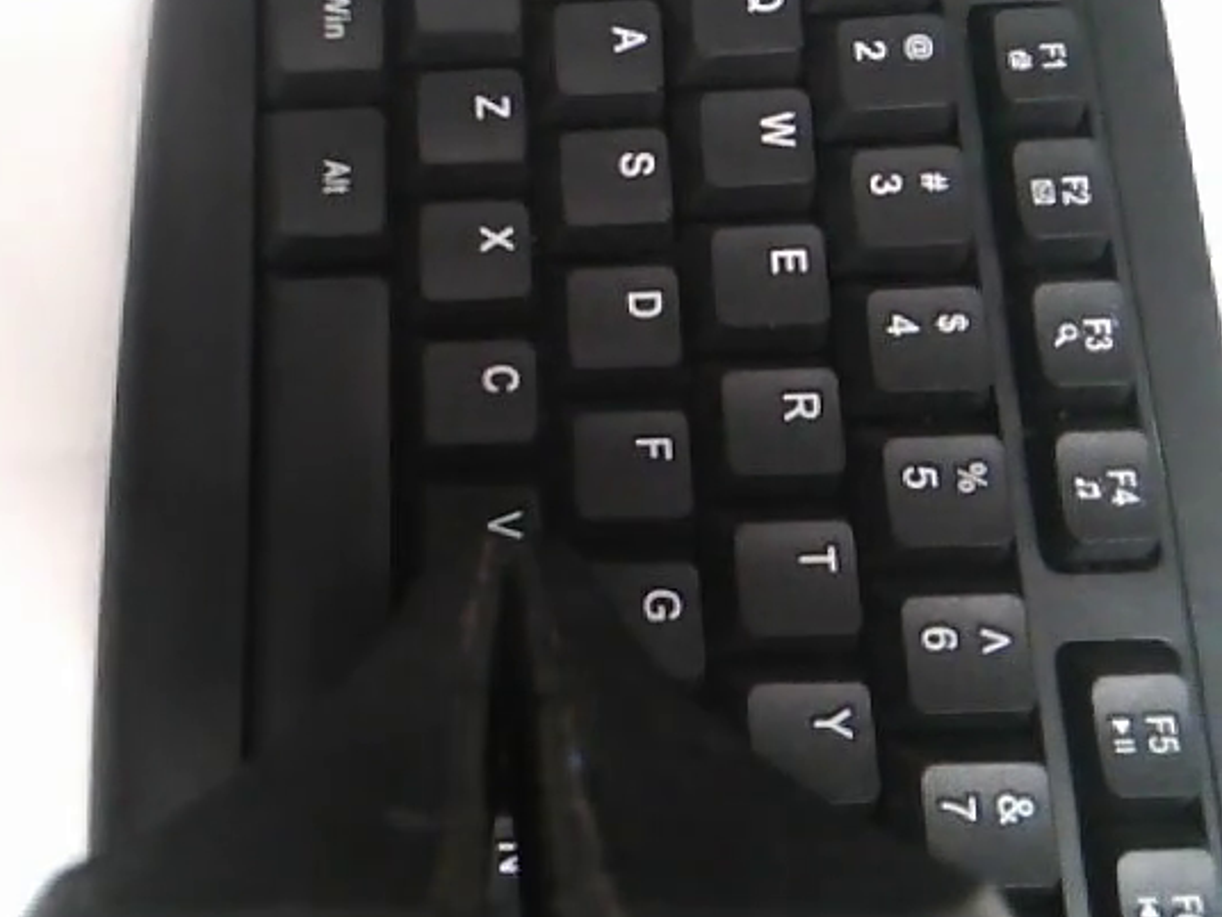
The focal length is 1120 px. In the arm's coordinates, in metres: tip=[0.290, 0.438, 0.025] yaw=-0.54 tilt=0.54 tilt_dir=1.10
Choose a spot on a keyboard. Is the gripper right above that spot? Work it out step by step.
Keyboard: at (792, 268)
Going straight down, the gripper lands at: (507, 660)
Offset right in the picture ≈ 0.036 m
Offset up in the picture ≈ 0.051 m
Picture right, in the arm's axes = (cos(yaw), sin(yaw)) = (cos(-0.54), sin(-0.54)) = (0.858, -0.514)
Picture up, in the arm's axes = (-sin(yaw), cos(yaw)) = (0.514, 0.858)
Move = offset right * picture right + offset up * picture up = 0.036 * (0.858, -0.514) + 0.051 * (0.514, 0.858) = (0.057, 0.025) m
Goal = tip + move = (0.290, 0.438) + (0.057, 0.025) = (0.347, 0.463) m
Length of the move = sqrt(0.057^2 + 0.025^2) = 0.062 m
Lined up (within 0.02 m)? 0.062 >= 0.02, so no
